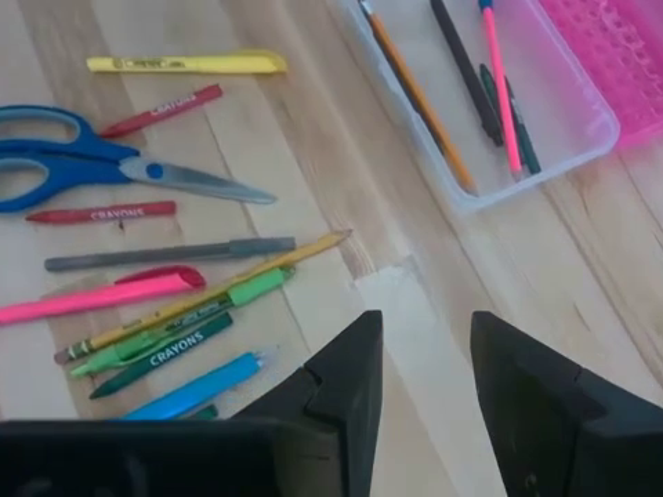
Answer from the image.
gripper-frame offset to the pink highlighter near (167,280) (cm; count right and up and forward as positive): (-14, -6, 15)
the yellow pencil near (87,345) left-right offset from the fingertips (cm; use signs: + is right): -18
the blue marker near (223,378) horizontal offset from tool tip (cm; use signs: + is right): -11
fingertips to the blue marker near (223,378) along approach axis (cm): 12
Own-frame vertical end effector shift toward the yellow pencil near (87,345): down
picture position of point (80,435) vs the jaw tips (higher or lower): lower
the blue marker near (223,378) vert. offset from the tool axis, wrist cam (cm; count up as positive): -11
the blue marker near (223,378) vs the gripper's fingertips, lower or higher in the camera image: lower
